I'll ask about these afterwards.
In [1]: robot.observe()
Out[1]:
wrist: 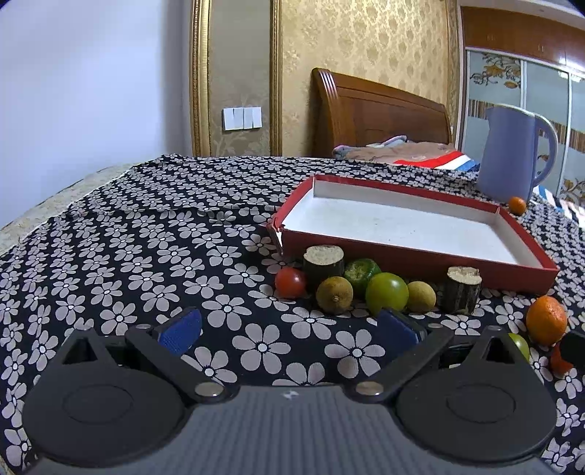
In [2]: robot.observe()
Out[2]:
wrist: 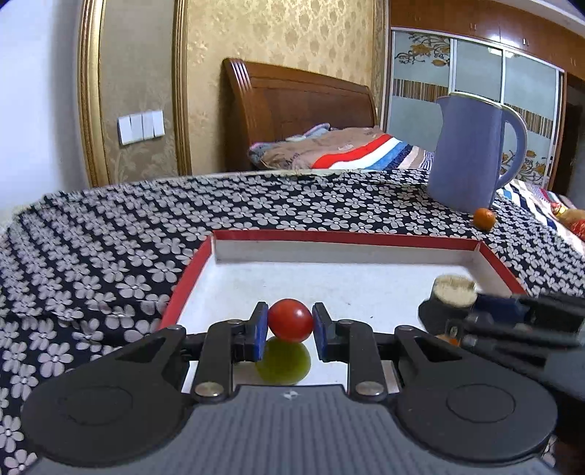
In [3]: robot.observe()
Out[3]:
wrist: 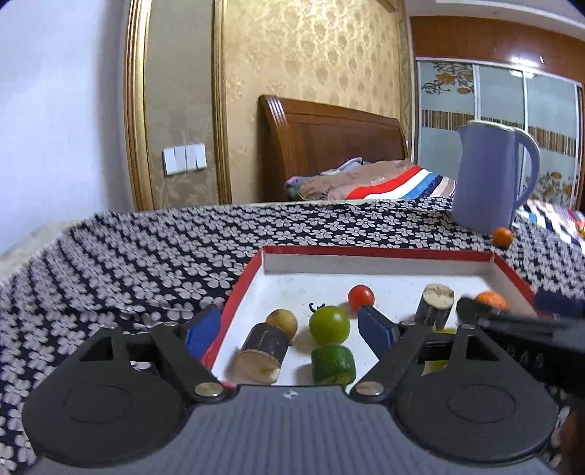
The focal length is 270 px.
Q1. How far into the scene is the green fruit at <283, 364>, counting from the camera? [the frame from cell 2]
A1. 145 mm

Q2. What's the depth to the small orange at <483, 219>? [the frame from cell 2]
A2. 387 mm

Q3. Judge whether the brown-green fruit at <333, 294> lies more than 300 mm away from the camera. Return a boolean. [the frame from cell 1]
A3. False

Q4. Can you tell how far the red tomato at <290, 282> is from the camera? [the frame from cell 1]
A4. 218 mm

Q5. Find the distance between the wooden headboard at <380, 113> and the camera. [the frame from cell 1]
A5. 1483 mm

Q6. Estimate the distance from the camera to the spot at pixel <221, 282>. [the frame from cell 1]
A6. 237 mm

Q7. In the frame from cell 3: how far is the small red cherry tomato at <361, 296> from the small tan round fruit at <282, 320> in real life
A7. 87 mm

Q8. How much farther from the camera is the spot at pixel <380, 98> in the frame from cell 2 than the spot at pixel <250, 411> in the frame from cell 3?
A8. 2524 mm

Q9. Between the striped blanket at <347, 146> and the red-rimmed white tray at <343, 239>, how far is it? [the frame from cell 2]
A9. 1179 mm

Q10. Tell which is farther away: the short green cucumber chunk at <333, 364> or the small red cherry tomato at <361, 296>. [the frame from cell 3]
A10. The small red cherry tomato

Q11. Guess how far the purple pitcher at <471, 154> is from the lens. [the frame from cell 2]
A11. 420 mm

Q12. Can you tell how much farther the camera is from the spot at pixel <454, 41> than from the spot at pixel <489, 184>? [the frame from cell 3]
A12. 1845 mm

